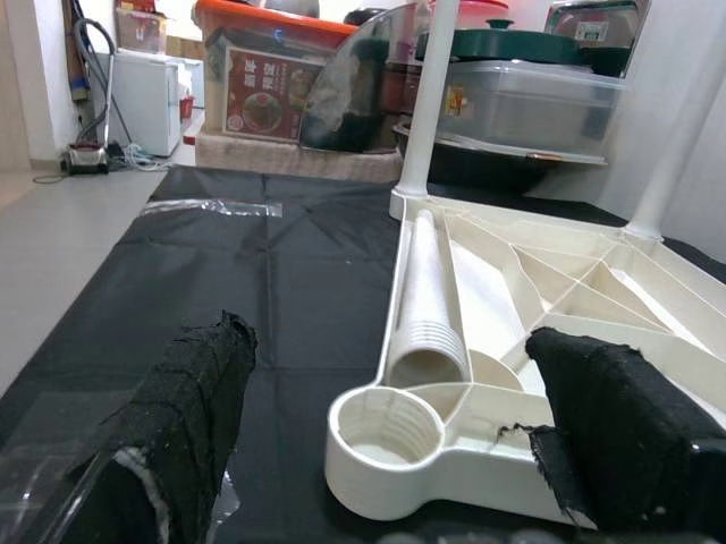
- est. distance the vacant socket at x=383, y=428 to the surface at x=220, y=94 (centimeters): 103.8
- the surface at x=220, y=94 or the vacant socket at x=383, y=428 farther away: surface at x=220, y=94
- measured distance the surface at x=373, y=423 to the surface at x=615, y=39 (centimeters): 95.5
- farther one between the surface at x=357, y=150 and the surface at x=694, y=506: surface at x=357, y=150
